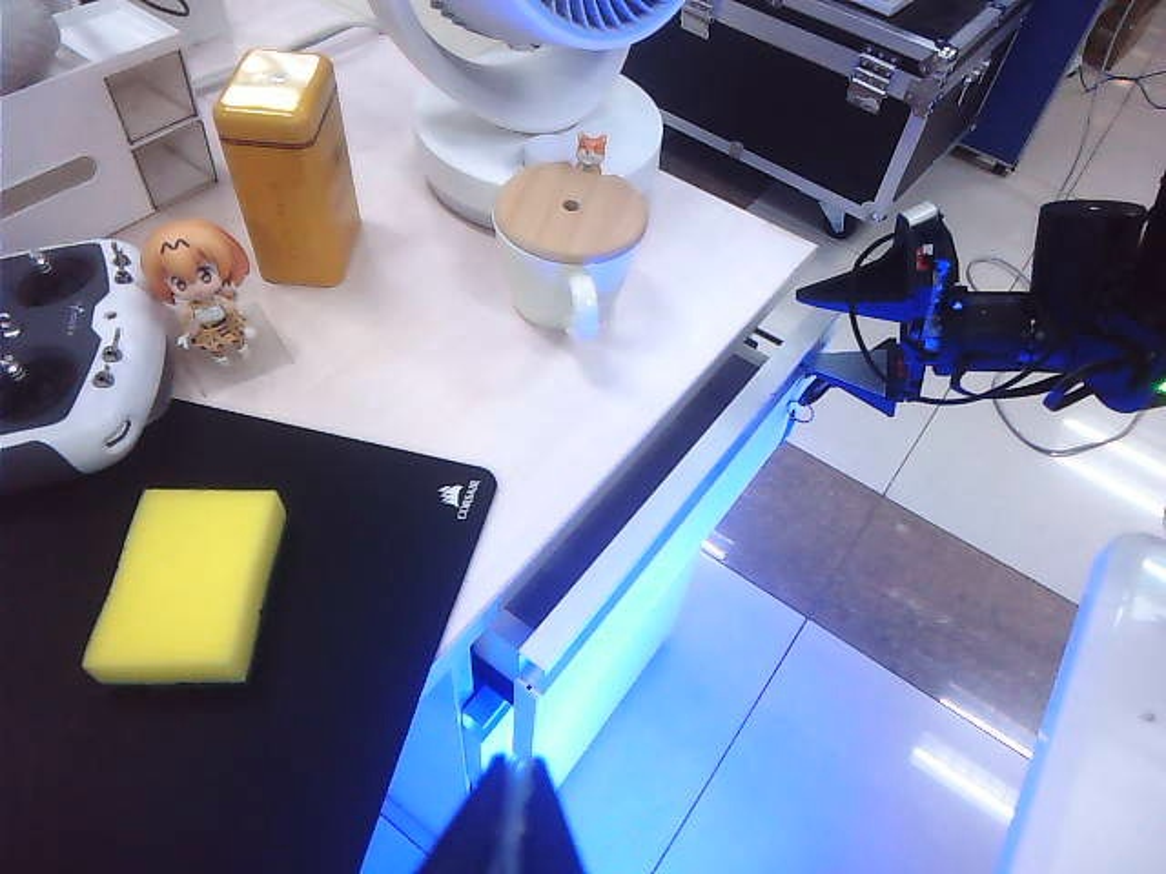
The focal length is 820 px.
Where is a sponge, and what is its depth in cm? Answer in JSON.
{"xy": [188, 583], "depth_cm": 41.1}
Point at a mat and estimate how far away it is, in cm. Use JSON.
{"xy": [276, 731], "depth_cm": 40.3}
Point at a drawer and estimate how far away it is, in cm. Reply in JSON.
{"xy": [629, 583], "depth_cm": 49.9}
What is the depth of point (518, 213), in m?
0.548
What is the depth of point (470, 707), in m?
0.606
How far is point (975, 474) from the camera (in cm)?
151.9
